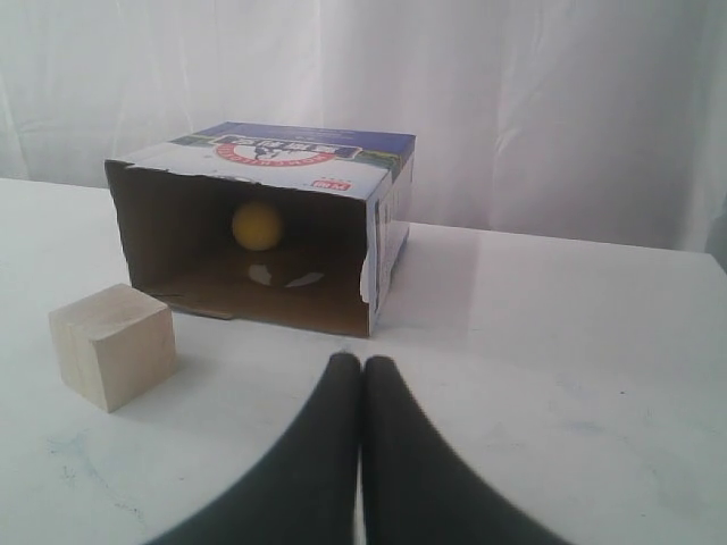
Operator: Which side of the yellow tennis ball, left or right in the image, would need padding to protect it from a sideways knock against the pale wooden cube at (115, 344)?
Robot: left
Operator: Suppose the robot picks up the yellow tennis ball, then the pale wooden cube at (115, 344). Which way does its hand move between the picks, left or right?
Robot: left
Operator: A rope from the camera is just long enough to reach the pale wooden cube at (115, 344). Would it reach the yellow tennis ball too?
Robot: no
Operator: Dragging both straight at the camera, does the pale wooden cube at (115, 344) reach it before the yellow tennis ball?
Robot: yes
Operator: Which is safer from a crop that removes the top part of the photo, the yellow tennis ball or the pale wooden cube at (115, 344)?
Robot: the pale wooden cube
